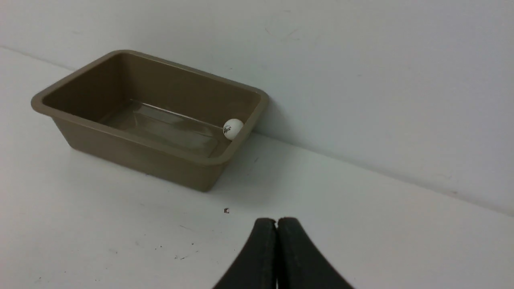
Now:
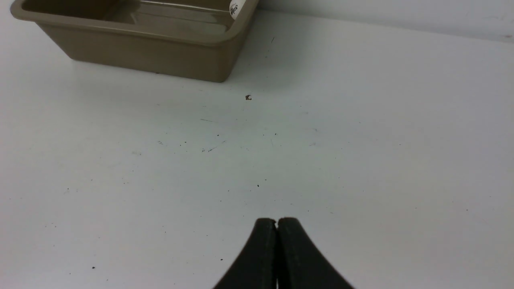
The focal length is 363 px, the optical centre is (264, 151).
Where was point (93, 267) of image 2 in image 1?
out of view
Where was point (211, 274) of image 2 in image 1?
out of view
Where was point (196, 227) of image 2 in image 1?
out of view
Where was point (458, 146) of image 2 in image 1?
[427, 229]
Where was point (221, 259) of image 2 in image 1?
out of view
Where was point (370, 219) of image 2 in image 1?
out of view
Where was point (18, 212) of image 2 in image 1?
out of view
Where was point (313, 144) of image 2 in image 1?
hidden
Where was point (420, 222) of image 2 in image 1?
out of view
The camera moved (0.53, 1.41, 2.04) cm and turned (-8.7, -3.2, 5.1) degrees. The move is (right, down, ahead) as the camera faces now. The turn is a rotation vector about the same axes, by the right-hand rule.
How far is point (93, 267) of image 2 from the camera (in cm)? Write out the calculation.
Same point in image 1: out of view, so can't triangulate
Depth ≈ 35.0 cm
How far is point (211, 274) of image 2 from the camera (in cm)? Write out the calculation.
Same point in image 1: out of view, so can't triangulate
Depth ≈ 34.0 cm
